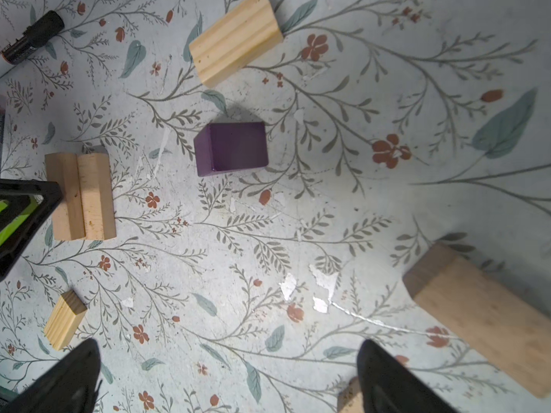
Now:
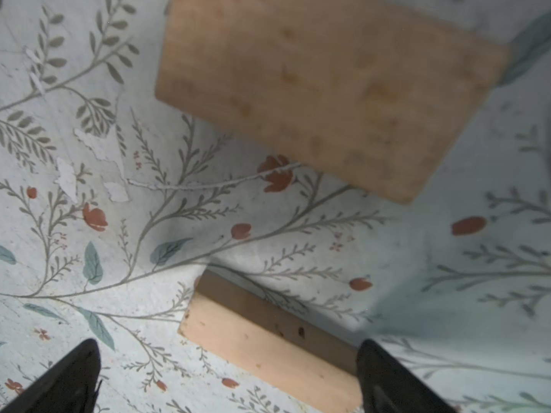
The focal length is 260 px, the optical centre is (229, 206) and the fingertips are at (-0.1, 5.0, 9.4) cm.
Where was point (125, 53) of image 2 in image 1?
[363, 244]
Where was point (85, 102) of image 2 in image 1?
[325, 255]
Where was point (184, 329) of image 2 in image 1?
[345, 411]
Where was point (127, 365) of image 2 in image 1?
out of view
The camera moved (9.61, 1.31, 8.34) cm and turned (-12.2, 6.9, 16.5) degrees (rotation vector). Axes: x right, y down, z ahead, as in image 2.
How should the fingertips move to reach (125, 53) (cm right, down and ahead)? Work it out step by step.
Same point in image 1: (363, 244)
Lens distortion: small
Corrected for the turn = (363, 244) rotated by (12.2, -6.9, -16.5) degrees = (324, 155)
Shift in x = 324 - 125 = 199 px
Pixels from centre = 324 - 229 = 95 px
Depth = (focal length × move right - pixels from centre × move ahead) / shift = (260 × 9.61 - 95 × 8.34) / 199 = (2498.6 - 792.3) / 199 = 1706.3 / 199 = 8.6 cm
Right of the camera ≈ -3.4 cm
Down from the camera ≈ -4.8 cm
From the fingertips = (right, down, depth) - fingertips = (-3.4, -4.8, 8.6) - (-0.1, 5.0, 9.4) = (-3.3, -9.8, -0.8) cm
Would the fingertips close on that exact spot? no
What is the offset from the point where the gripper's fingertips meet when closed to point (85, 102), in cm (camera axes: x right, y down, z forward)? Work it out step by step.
Same point in image 1: (325, 255)
Lens distortion: small
Corrected for the turn = (325, 255) rotated by (12.2, -6.9, -16.5) degrees = (292, 175)
Shift in x = 292 - 85 = 207 px
Pixels from centre = 292 - 229 = 63 px
Depth = (focal length × move right - pixels from centre × move ahead) / shift = (260 × 9.61 - 63 × 8.34) / 207 = (2498.6 - 525.42) / 207 = 1973.18 / 207 = 9.5 cm
Right of the camera ≈ -5.3 cm
Down from the camera ≈ -3.6 cm
From the fingertips = (right, down, depth) - fingertips = (-5.3, -3.6, 9.5) - (-0.1, 5.0, 9.4) = (-5.2, -8.6, 0.1) cm
Would the fingertips close on that exact spot? no
